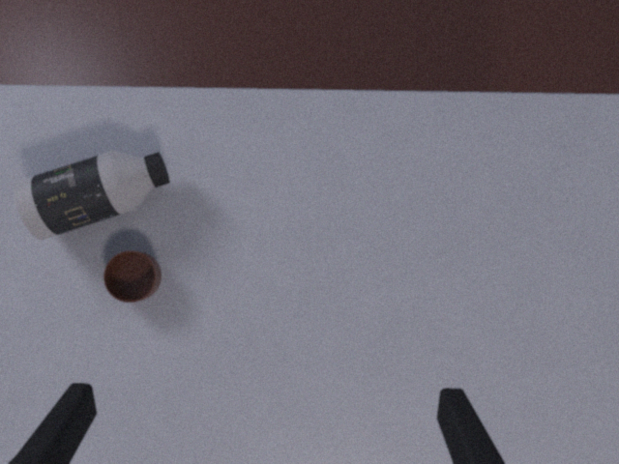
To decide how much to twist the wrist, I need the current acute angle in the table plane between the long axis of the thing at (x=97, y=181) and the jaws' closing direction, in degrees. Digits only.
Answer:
19
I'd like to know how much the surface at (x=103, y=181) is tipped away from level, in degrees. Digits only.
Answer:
4
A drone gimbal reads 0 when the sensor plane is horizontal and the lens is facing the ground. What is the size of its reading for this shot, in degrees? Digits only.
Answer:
6
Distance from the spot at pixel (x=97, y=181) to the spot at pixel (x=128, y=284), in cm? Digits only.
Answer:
10.5
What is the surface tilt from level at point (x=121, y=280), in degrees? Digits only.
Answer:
0
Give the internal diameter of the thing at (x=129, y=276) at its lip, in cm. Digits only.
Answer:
4.4
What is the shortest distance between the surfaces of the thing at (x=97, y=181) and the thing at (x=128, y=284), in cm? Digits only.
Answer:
3.3
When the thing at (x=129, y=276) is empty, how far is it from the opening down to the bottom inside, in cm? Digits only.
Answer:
2.2
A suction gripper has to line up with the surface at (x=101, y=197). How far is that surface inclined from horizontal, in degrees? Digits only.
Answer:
30
